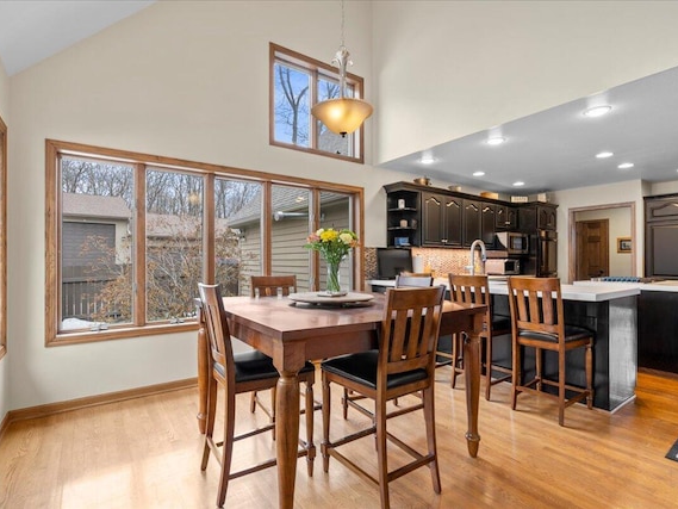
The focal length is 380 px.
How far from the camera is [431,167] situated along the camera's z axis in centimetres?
521

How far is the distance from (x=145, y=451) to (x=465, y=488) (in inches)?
75.8

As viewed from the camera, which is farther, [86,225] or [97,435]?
[86,225]

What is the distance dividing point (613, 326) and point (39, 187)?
4568mm

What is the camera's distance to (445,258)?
19.9 feet

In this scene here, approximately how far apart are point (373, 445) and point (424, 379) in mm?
813

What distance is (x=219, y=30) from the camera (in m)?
3.79

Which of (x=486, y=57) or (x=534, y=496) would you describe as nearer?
(x=534, y=496)

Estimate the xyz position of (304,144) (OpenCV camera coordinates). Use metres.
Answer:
(-0.41, -1.31, 4.53)

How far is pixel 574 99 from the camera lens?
3.02 meters

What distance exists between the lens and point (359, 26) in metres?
4.98

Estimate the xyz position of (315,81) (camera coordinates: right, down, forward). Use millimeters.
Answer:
(-291, -2127, 4668)

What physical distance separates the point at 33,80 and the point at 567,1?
4.21m

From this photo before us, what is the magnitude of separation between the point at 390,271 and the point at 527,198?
3.25 metres

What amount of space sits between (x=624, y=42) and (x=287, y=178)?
10.2ft

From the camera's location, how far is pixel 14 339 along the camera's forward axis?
284 cm

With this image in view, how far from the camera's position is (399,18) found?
4.65 metres

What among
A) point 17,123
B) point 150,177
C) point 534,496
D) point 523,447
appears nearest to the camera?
point 534,496

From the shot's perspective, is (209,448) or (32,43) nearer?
(209,448)

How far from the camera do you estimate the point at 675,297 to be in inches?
146

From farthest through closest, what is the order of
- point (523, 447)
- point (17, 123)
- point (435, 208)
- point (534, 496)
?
point (435, 208), point (17, 123), point (523, 447), point (534, 496)

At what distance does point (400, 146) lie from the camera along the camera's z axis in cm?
463

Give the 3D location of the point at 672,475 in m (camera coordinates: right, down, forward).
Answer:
(1.83, 1.21, 2.07)
